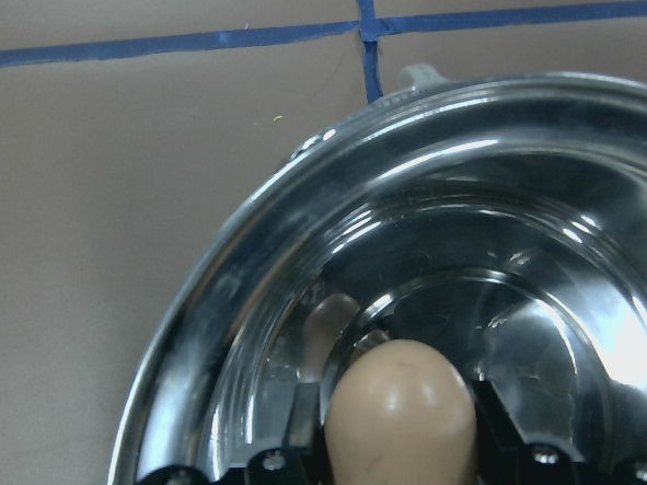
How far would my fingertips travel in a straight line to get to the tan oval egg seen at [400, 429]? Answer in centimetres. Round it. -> It measures 4 cm.
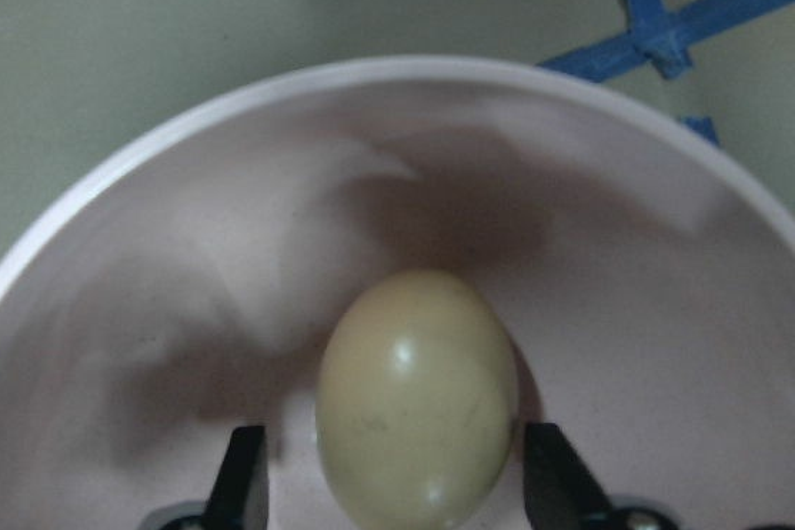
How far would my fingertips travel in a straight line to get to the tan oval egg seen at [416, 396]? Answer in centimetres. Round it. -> It measures 4 cm.
